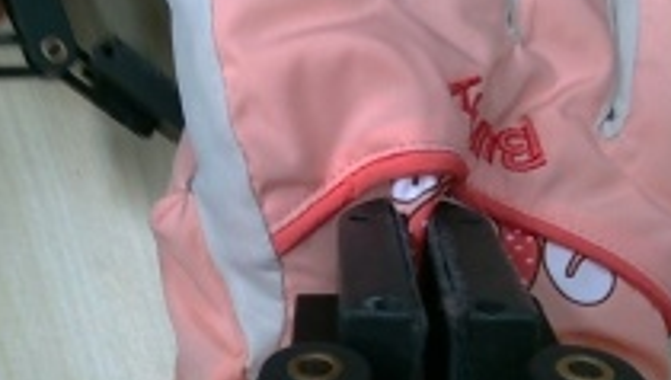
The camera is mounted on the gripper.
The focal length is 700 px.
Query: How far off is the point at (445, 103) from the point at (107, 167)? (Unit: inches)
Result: roughly 4.7 inches
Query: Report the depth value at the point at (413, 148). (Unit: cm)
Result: roughly 10.6 centimeters
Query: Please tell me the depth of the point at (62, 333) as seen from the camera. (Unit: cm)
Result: roughly 18.3 centimeters
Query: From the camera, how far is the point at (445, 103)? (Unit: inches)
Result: roughly 4.4 inches
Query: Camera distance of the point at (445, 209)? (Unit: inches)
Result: roughly 4.1 inches
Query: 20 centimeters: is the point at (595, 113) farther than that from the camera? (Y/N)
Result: N
